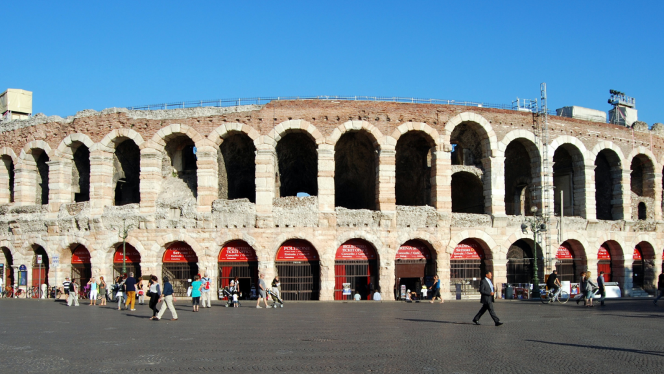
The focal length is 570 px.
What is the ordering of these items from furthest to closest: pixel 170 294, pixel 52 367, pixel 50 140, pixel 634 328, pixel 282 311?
pixel 50 140 → pixel 282 311 → pixel 170 294 → pixel 634 328 → pixel 52 367

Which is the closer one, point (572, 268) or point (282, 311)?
point (282, 311)

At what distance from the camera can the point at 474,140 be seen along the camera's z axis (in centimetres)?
2959

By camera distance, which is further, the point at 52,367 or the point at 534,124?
the point at 534,124

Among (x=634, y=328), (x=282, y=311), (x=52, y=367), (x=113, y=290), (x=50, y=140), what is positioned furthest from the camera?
(x=50, y=140)

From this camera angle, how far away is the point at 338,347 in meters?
10.5

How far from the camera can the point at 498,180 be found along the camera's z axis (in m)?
28.2

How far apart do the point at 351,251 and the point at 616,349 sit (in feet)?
55.8

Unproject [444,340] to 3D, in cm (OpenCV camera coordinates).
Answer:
(220, 300, 1123)

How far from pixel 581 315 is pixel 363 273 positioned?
11.3 m

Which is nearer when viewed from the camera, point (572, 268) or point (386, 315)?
point (386, 315)

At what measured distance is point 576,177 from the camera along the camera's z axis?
3048 cm

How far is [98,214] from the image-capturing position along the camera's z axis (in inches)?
1075

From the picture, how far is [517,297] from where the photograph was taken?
88.3 ft

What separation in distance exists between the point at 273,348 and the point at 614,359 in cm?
571

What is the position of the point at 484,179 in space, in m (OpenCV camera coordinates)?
(7.59, -0.39, 28.69)

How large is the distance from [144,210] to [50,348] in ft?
55.5

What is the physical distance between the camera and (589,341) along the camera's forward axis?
11.2 metres

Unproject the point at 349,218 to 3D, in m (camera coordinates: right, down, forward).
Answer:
(0.79, 1.45, 26.28)

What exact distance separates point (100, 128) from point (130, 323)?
1560cm

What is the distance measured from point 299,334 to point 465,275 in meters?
17.2

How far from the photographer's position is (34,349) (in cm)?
1041

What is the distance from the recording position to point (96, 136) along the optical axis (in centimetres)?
2806
